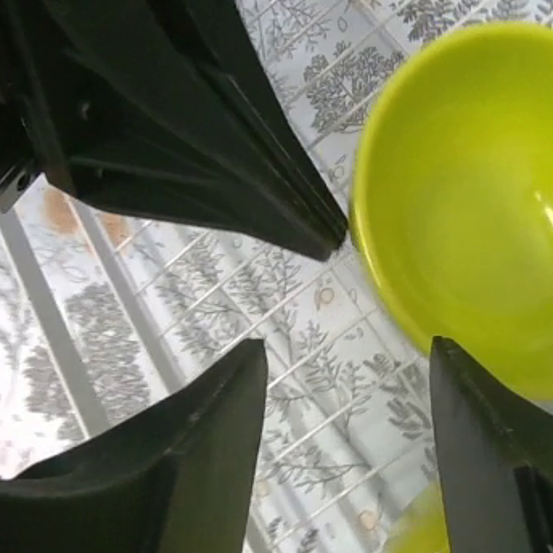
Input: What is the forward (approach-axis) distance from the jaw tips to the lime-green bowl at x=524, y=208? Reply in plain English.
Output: The approach depth from the fingertips to the lime-green bowl at x=524, y=208 is about 72 mm.
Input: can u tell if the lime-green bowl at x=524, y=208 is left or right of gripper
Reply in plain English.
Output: To center on the lime-green bowl at x=524, y=208, the arm must translate right.
